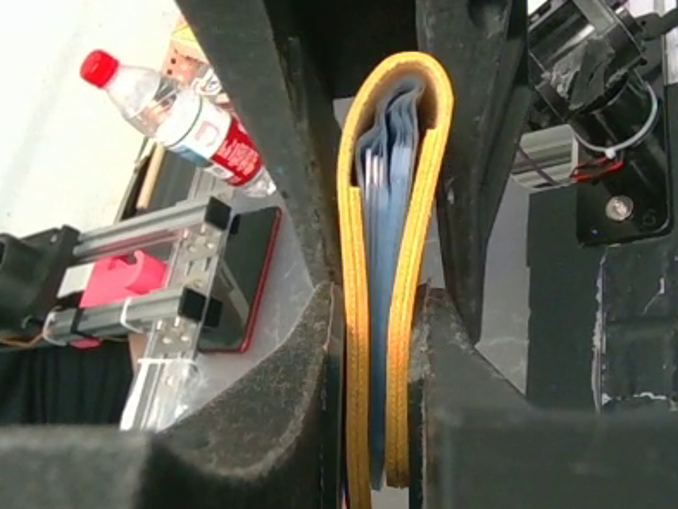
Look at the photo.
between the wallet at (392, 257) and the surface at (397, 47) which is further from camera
surface at (397, 47)
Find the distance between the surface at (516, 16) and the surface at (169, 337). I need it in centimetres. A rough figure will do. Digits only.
71
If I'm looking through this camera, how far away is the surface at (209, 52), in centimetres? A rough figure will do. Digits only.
16
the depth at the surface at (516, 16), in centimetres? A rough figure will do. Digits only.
15
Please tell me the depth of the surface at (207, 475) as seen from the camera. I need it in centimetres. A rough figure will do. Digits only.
5
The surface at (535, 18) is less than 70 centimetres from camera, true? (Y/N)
Y
